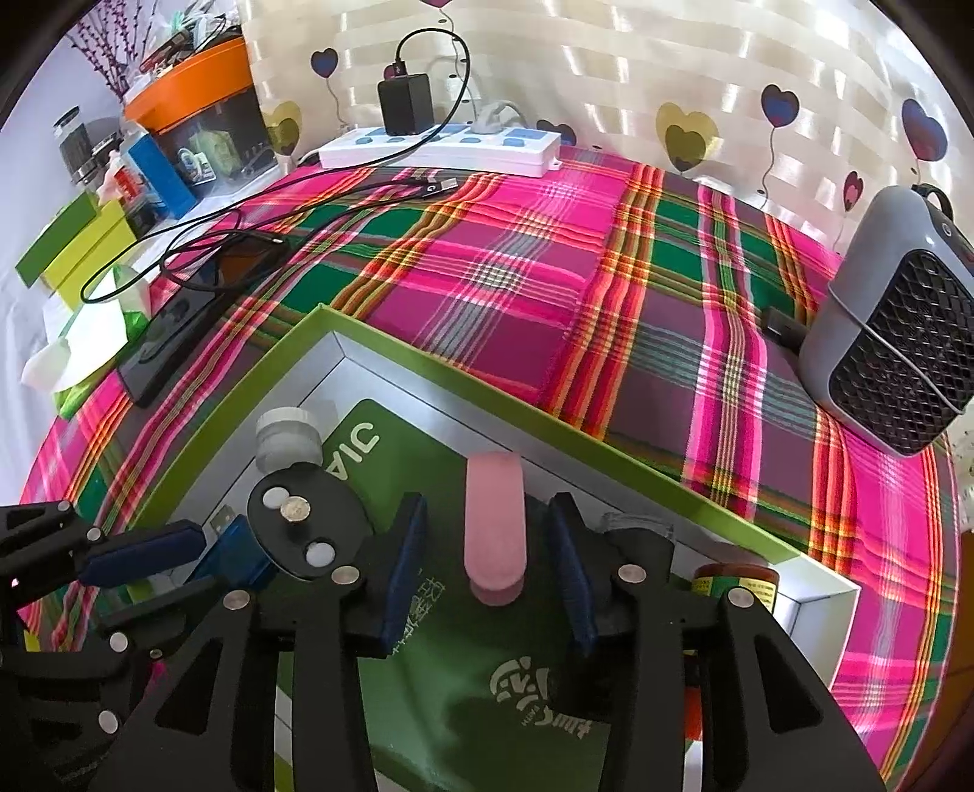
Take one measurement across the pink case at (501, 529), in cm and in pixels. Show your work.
True size ≈ 1.8 cm
Edge pixels: (464, 529), (525, 529)
Size in the image = 525 - 464 = 61 px
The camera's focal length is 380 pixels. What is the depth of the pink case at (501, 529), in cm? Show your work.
Depth = focal length · true size / size in the image = 380 · 1.8 / 61 = 11.2 cm
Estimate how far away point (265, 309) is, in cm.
19.9
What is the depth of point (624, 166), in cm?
29.5
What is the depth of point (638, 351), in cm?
16.7
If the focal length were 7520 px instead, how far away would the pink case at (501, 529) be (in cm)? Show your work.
Depth = focal length · true size / size in the image = 7520 · 1.8 / 61 = 221.9 cm
